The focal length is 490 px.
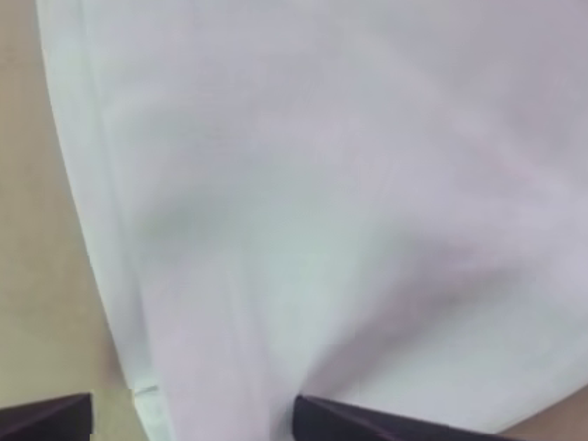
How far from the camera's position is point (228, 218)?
0.116 metres

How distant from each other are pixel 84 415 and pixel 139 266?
0.038 meters

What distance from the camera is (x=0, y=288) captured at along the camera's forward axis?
4.06 inches

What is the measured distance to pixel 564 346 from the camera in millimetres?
143

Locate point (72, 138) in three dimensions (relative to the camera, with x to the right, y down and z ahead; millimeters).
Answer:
(-53, -21, 108)

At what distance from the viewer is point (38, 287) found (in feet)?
0.347

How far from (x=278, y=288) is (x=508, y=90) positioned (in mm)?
94

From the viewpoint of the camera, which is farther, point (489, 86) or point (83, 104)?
point (489, 86)

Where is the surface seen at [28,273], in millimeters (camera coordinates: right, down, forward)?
(-64, 12, 105)

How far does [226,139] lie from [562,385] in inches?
5.35

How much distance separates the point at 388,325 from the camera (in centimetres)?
12.2

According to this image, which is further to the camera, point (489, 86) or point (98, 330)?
point (489, 86)

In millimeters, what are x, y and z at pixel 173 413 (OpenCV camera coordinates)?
(-30, 49, 113)

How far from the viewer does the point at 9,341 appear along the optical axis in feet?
0.339

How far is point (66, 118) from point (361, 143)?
0.074 metres

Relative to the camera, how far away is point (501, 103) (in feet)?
0.447

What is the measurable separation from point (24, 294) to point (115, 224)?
2.9 centimetres

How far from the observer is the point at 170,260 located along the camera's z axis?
0.113 m

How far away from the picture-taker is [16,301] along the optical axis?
10.4 centimetres

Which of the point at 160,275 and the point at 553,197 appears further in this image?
the point at 553,197
